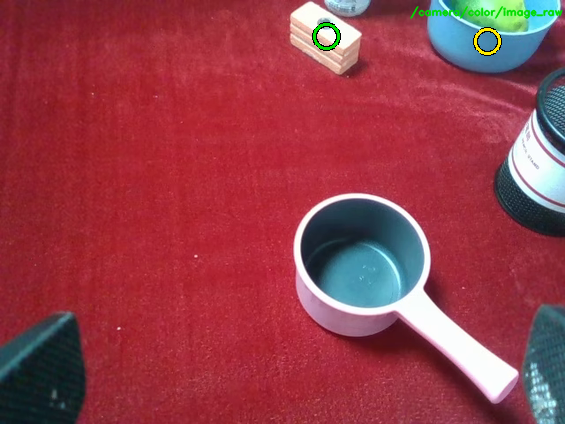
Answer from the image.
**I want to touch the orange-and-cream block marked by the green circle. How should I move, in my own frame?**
right 3.4 cm, up 3.5 cm, forward 40.6 cm

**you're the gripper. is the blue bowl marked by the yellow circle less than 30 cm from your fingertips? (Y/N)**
N

